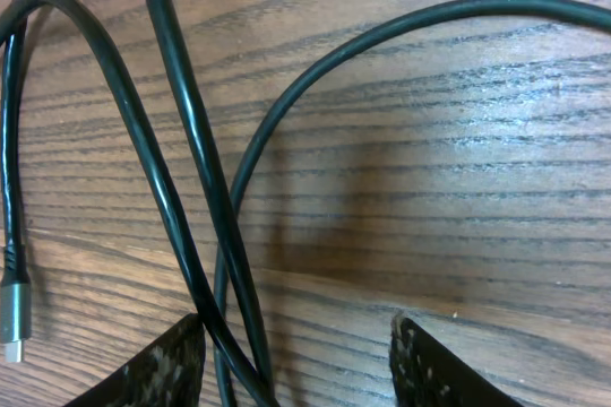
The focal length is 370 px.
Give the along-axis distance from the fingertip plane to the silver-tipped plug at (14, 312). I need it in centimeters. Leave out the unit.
3.2

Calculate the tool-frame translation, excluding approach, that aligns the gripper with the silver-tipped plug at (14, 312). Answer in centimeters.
left: 10.6 / down: 2.3

